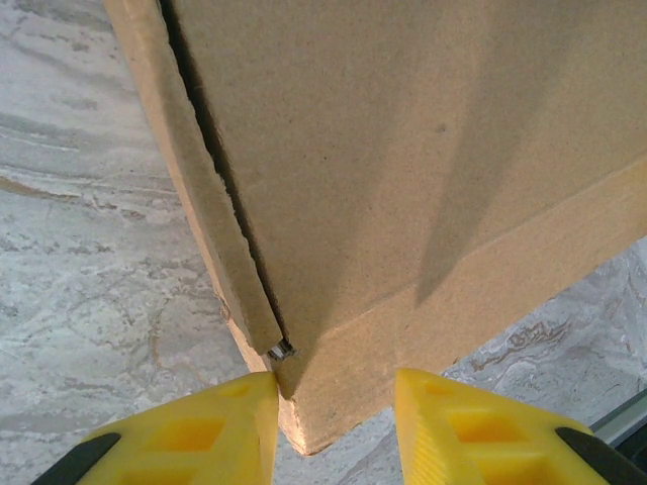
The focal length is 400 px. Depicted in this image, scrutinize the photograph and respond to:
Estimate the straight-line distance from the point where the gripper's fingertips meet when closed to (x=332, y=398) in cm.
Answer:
1.5

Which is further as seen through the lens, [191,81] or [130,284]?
[130,284]

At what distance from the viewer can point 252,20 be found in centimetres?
7.0

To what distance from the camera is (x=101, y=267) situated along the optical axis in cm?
9.9

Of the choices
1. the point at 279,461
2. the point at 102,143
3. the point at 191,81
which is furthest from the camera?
the point at 279,461

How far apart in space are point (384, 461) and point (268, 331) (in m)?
0.11

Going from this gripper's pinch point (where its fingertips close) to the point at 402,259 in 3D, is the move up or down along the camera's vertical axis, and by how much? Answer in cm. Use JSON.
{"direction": "up", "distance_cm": 3.1}

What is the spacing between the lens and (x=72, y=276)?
0.10 m

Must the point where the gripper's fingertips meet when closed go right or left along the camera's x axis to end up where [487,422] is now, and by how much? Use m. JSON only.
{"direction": "right", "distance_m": 0.027}

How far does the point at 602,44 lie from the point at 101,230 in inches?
5.76

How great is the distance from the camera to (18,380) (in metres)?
0.10

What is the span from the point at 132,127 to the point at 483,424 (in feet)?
0.33

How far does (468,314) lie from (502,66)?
0.235ft

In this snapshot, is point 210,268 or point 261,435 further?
point 210,268

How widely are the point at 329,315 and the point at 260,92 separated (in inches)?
2.04

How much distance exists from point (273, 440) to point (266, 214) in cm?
5.0

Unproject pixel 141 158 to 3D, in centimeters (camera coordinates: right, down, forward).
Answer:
(-4.7, -2.1, 9.9)

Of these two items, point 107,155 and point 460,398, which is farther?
point 107,155

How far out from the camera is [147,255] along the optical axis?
10.4cm

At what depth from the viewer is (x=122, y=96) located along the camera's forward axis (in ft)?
0.31

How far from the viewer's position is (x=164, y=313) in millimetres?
109

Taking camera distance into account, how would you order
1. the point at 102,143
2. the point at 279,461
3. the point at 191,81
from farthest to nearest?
the point at 279,461, the point at 102,143, the point at 191,81

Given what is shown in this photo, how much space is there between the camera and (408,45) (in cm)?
8.3

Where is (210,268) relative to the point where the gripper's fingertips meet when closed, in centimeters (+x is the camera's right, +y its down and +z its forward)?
(-3.1, -2.9, 0.9)

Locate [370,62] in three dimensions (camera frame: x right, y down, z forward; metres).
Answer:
(0.009, -0.037, 0.080)

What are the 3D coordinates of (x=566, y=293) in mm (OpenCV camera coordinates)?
(125, 27, 207)

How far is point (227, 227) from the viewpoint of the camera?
78mm
